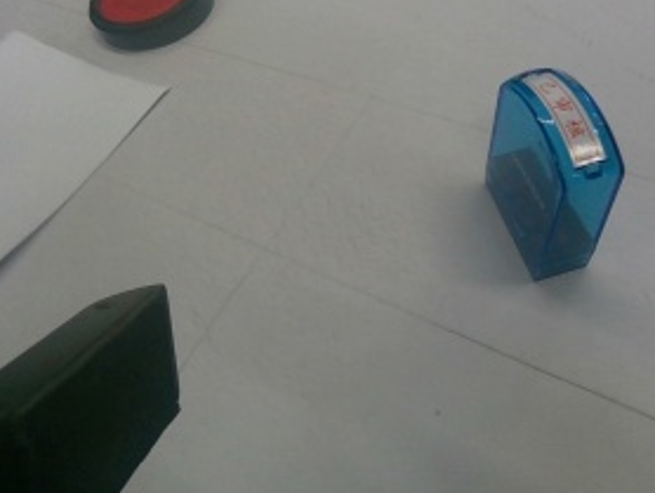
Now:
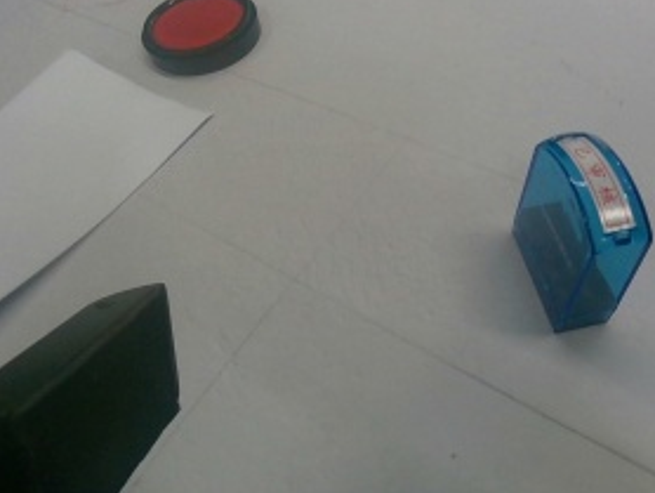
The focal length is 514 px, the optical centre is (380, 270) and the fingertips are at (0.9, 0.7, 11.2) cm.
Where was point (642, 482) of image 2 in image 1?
[629, 423]
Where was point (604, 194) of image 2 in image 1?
[572, 128]
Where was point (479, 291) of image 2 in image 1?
[455, 245]
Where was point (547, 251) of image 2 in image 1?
[521, 197]
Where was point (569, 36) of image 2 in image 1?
out of view
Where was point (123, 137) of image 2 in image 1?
[78, 119]
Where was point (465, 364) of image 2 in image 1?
[444, 320]
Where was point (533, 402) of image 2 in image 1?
[516, 352]
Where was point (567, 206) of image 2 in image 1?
[536, 148]
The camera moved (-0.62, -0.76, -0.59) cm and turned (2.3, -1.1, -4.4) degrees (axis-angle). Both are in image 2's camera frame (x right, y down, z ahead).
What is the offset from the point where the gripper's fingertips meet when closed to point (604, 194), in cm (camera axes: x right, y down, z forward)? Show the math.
Match in image 1: (572, 128)
Lens distortion: small
Corrected for the turn = (572, 128) rotated by (-2.3, 1.1, 4.4) degrees = (591, 164)
Parallax in y = 164 - 194 = -30 px
Pixels from centre = 164 - 270 = -106 px
Depth = (focal length * move down - pixels from centre * move ahead) / parallax = (514 * (-0.76) - (-106) * (-0.59)) / (-30) = (-390.64 - 62.54) / (-30) = -453.18 / (-30) = 15.1 cm
Right of the camera = (x - centre x) * depth / focal length = (604 - 380) * 15.1 / 514 = 6.6 cm
Down from the camera = (y - centre y) * depth / focal length = (194 - 270) * 15.1 / 514 = -2.2 cm
Offset = (right, down, depth) - fingertips = (6.6, -2.2, 15.1) - (0.9, 0.7, 11.2) = (5.7, -2.9, 3.9) cm
Would closing now pinch that exact spot? no
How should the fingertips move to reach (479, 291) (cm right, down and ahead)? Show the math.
Match in image 1: (455, 245)
Lens distortion: small
Corrected for the turn = (455, 245) rotated by (-2.3, 1.1, 4.4) degrees = (466, 272)
Parallax in y = 272 - 291 = -19 px
Pixels from centre = 272 - 270 = 2 px
Depth = (focal length * move down - pixels from centre * move ahead) / parallax = (514 * (-0.76) - 2 * (-0.59)) / (-19) = (-390.64 - (-1.18)) / (-19) = -389.46 / (-19) = 20.5 cm
Right of the camera = (x - centre x) * depth / focal length = (479 - 380) * 20.5 / 514 = 3.9 cm
Down from the camera = (y - centre y) * depth / focal length = (291 - 270) * 20.5 / 514 = 0.8 cm
Offset = (right, down, depth) - fingertips = (3.9, 0.8, 20.5) - (0.9, 0.7, 11.2) = (3.0, 0.1, 9.3) cm
Would closing now pinch that exact spot? no
